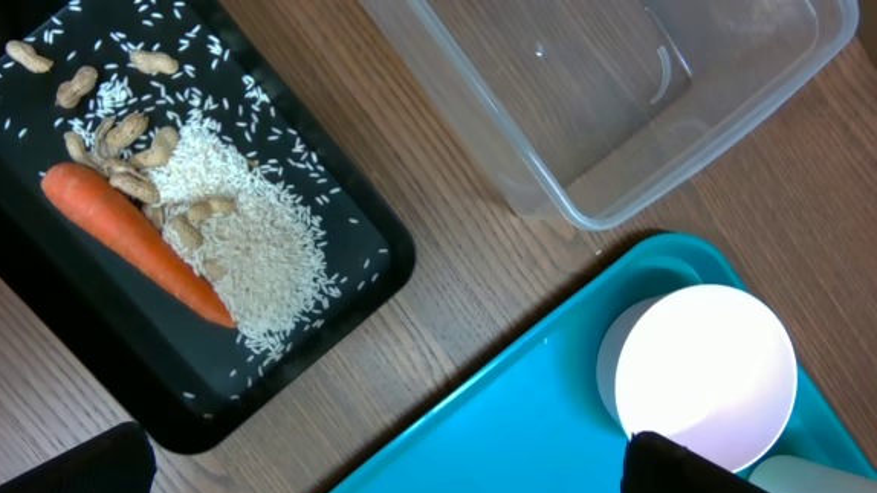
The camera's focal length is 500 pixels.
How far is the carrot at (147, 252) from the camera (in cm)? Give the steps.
Actual size ≈ 13.4 cm
Endpoints: (53, 169), (232, 328)
Apparent size = sqrt((232 - 53)^2 + (328 - 169)^2) = 239 px
Depth = focal length * actual size / apparent size = 500 * 13.4 / 239 = 28.0 cm
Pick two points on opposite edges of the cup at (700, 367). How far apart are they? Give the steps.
Actual size ≈ 11.7 cm
Endpoints: (605, 336), (793, 399)
Apparent size = sqrt((793 - 605)^2 + (399 - 336)^2) = 198 px
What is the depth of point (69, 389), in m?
0.310
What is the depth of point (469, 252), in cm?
33.1
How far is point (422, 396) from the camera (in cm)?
33.3
